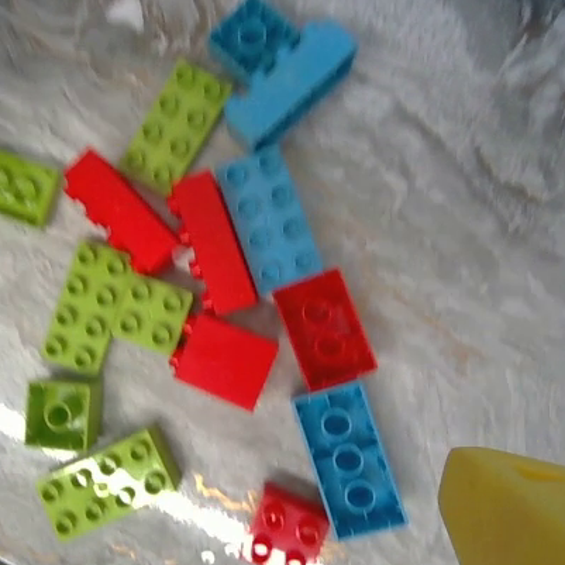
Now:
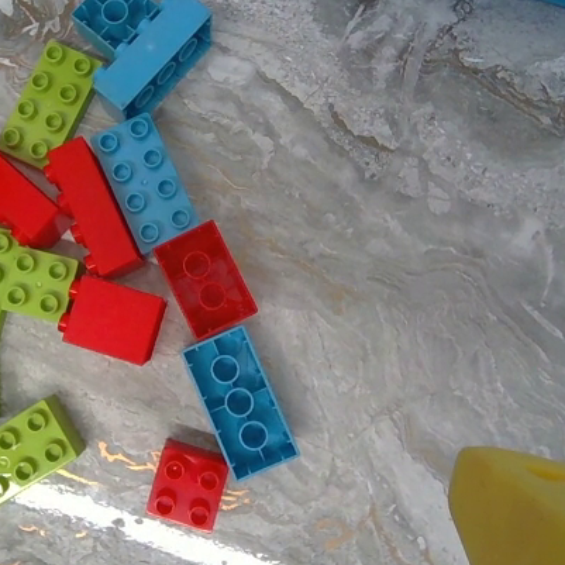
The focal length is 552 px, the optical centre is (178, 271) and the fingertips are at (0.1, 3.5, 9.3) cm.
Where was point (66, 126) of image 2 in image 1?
[191, 151]
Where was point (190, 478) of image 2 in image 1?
[289, 529]
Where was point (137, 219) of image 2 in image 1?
[258, 257]
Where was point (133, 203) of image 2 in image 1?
[255, 241]
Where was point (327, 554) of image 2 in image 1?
out of view
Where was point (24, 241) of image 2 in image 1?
[141, 270]
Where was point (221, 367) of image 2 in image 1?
[333, 420]
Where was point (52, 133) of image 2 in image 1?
[176, 157]
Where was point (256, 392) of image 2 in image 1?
[367, 451]
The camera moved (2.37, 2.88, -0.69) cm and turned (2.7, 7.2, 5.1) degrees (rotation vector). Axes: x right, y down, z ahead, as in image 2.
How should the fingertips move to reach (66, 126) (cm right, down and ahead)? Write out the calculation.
Match in image 1: (191, 151)
Lens distortion: small
Corrected for the turn = (191, 151) rotated by (-2.7, -7.2, -5.1) degrees = (112, 180)
Disparity in y = 180 - 126 = 54 px
Pixels from centre = 180 - 271 = -91 px
Depth = (focal length * move down - pixels from centre * move ahead) / disparity = (552 * 2.88 - (-91) * (-0.69)) / 54 = (1589.76 - 62.79) / 54 = 1526.97 / 54 = 28.3 cm
Right of the camera = (x - centre x) * depth / focal length = (66 - 178) * 28.3 / 552 = -5.7 cm
Down from the camera = (y - centre y) * depth / focal length = (126 - 271) * 28.3 / 552 = -7.4 cm
Offset = (right, down, depth) - fingertips = (-5.7, -7.4, 28.3) - (0.1, 3.5, 9.3) = (-5.8, -10.9, 19.0) cm
Would the fingertips close on that exact spot? no
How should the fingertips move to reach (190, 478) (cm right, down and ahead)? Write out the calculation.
Match in image 1: (289, 529)
Lens distortion: small
Corrected for the turn = (289, 529) rotated by (-2.7, -7.2, -5.1) degrees = (244, 548)
Disparity in y = 548 - 478 = 70 px
Pixels from centre = 548 - 271 = 277 px
Depth = (focal length * move down - pixels from centre * move ahead) / disparity = (552 * 2.88 - 277 * (-0.69)) / 70 = (1589.76 - (-191.13)) / 70 = 1780.89 / 70 = 25.4 cm
Right of the camera = (x - centre x) * depth / focal length = (190 - 178) * 25.4 / 552 = 0.6 cm
Down from the camera = (y - centre y) * depth / focal length = (478 - 271) * 25.4 / 552 = 9.5 cm
Offset = (right, down, depth) - fingertips = (0.6, 9.5, 25.4) - (0.1, 3.5, 9.3) = (0.5, 6.0, 16.1) cm
Would the fingertips close on that exact spot? no
